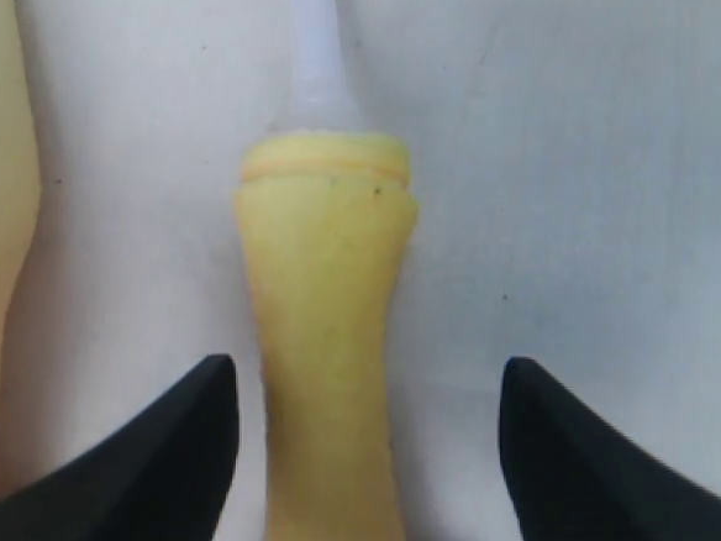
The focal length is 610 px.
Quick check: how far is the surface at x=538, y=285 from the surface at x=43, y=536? Somewhere around 11.8 centimetres.
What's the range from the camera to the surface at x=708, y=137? The depth is 15.6 centimetres.
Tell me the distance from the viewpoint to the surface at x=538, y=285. Depth: 15.1 centimetres.
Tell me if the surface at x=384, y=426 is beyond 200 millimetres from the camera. no
